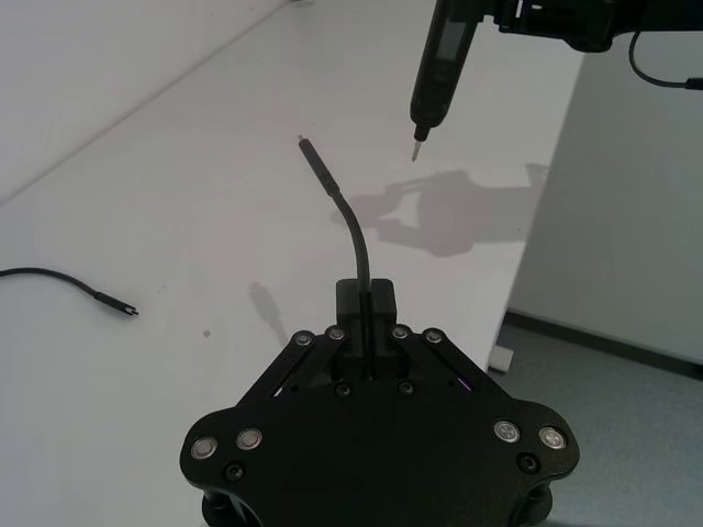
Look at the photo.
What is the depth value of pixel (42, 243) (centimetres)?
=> About 38.4 centimetres.
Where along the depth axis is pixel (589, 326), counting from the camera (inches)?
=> About 42.4 inches.
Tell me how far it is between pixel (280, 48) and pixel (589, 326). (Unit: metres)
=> About 0.955 metres.
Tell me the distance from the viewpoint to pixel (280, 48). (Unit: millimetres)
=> About 630 millimetres.
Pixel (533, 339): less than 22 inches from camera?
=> No.
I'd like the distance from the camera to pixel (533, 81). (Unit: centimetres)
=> About 46.5 centimetres.
